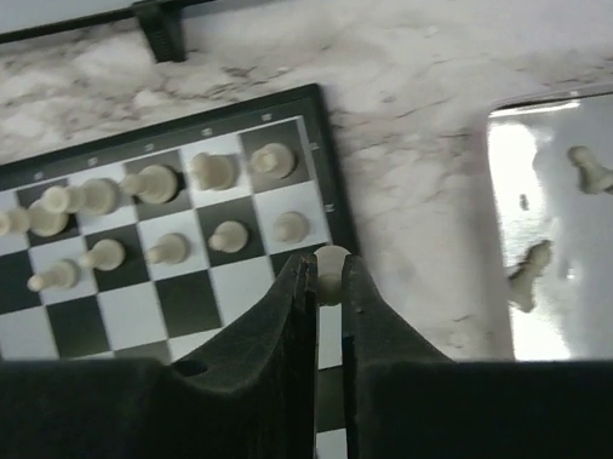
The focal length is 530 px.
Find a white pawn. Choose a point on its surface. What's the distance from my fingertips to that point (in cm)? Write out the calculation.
Where the fingertips would meet: pixel (331, 266), depth ~ 14.9 cm
White pawn: pixel (599, 178), depth ~ 26.6 cm
Forward = object depth - fingertip depth = 26.6 - 14.9 = 11.7 cm
Right of the fingertips ~ 13.1 cm
Down from the fingertips ~ -2.9 cm
Total distance = sqrt(forward**2 + right**2 + down**2) = sqrt(11.7**2 + 13.1**2 + (-2.9)**2) = 17.8 cm
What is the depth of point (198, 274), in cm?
27.2
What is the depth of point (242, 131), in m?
0.27
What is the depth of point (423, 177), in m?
0.28
